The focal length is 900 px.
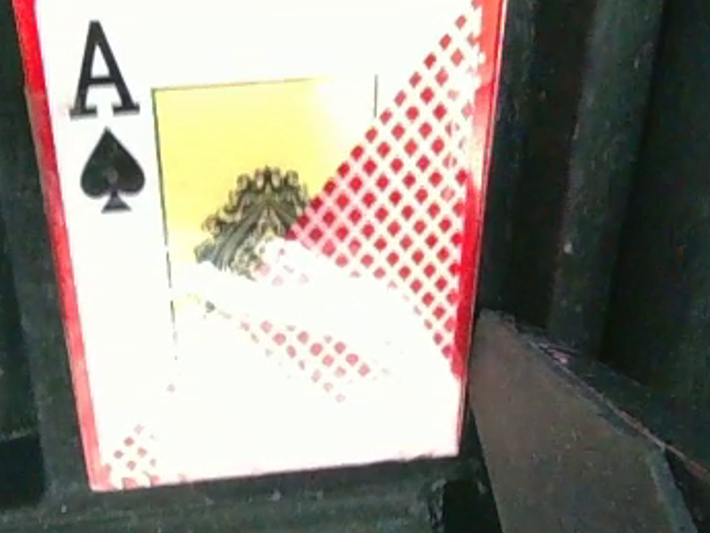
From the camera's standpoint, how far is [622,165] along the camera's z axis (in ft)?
0.41

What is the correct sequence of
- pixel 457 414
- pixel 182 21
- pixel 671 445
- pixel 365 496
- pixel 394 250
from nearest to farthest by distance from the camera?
1. pixel 671 445
2. pixel 182 21
3. pixel 394 250
4. pixel 457 414
5. pixel 365 496

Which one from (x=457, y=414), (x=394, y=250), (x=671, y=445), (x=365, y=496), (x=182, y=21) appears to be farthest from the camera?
(x=365, y=496)

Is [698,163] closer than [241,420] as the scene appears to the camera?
Yes

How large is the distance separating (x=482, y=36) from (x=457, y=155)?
0.02 m

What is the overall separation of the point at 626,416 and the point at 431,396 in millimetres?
59

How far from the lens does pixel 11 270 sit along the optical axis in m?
0.14

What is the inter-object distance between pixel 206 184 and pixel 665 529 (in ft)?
0.24

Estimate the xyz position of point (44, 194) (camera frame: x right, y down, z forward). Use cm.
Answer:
(-4.4, -1.0, 12.3)

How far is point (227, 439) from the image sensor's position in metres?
0.15

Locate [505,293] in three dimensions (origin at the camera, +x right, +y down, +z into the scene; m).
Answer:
(0.024, 0.004, 0.150)

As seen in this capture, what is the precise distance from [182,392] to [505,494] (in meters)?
0.05

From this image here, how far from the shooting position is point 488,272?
14.9 centimetres

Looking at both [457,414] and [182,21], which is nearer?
[182,21]

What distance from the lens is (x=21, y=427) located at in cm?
15.4

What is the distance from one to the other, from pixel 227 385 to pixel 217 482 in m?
0.02

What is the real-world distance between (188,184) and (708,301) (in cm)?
7.0

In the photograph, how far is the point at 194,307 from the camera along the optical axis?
136 millimetres

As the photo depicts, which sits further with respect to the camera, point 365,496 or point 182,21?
point 365,496

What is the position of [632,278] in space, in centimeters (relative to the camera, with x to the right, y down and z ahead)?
(3.9, 0.2, 13.3)

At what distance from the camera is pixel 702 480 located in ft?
0.27

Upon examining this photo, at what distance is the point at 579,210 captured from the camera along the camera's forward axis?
0.426 ft

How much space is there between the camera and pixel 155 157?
0.12 metres
